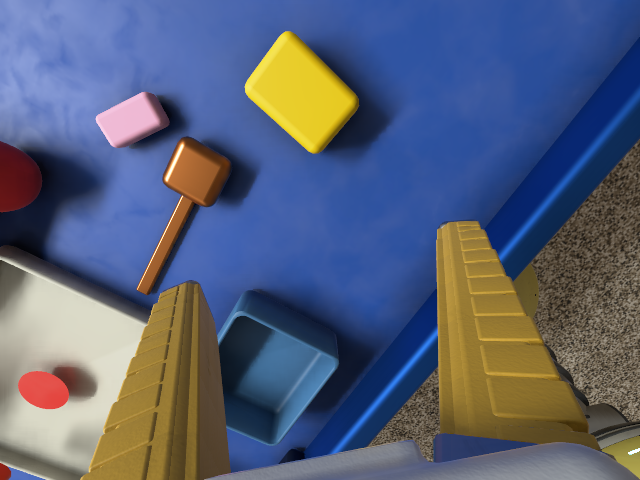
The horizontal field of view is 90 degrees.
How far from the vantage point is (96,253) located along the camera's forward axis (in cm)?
30.6

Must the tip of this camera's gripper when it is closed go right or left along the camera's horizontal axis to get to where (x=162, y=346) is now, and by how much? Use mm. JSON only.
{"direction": "left", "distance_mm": 53}

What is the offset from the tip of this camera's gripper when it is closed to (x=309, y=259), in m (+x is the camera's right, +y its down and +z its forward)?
(-0.011, 0.001, 0.144)

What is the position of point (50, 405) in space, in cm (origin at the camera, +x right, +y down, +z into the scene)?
(-28.5, 17.5, 33.6)

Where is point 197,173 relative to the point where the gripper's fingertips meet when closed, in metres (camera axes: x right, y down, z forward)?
(-0.101, -0.073, 0.093)

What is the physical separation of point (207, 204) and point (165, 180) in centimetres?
3.8

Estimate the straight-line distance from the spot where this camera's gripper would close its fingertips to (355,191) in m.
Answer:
0.142

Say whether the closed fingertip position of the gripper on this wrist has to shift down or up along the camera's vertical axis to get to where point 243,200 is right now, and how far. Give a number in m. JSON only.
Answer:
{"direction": "up", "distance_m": 0.055}

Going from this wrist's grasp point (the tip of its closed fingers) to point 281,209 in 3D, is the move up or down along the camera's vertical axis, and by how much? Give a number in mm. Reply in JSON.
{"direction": "up", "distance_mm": 47}

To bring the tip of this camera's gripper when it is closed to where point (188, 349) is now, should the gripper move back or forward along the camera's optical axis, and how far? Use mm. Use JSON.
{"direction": "back", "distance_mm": 62}

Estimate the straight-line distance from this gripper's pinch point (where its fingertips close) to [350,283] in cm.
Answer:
15.9

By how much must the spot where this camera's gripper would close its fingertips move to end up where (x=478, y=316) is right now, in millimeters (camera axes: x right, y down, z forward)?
(41, 2, -83)

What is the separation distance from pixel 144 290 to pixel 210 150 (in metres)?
0.157

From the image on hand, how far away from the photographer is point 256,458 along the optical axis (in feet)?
1.303

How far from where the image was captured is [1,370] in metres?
0.341

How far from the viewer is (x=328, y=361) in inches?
12.47

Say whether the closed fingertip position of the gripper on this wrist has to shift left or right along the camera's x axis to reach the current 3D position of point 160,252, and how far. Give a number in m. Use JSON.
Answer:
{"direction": "left", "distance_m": 0.151}

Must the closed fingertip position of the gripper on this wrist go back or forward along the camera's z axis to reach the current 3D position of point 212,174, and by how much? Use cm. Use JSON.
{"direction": "forward", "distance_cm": 9.4}

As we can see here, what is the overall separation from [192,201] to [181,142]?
5.3 centimetres

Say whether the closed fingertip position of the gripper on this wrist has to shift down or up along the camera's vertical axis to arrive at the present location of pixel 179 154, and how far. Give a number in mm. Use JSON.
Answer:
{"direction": "up", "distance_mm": 87}
